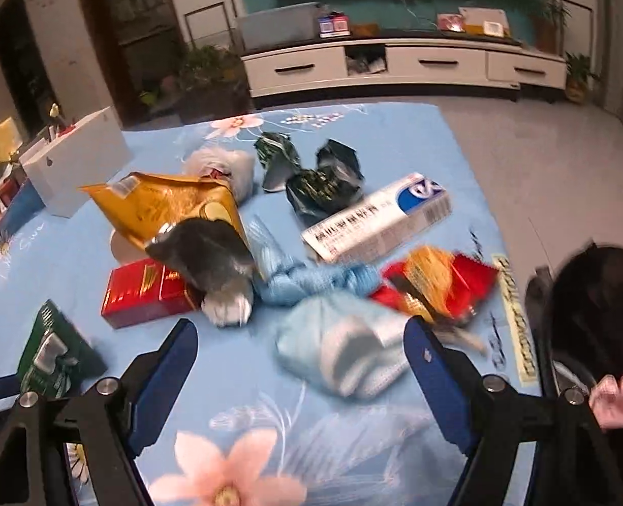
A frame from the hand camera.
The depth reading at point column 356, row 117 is 45.0 centimetres.
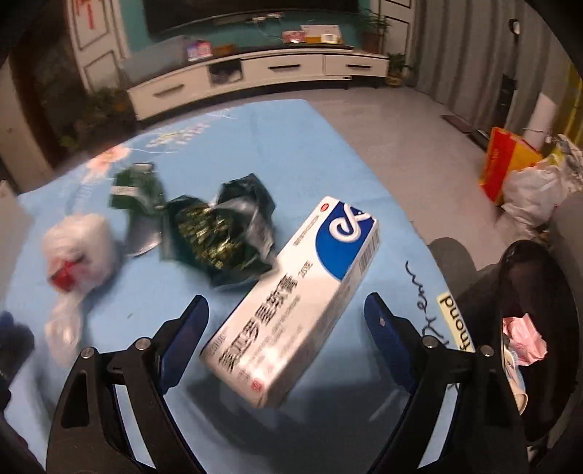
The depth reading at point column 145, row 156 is 24.2 centimetres.
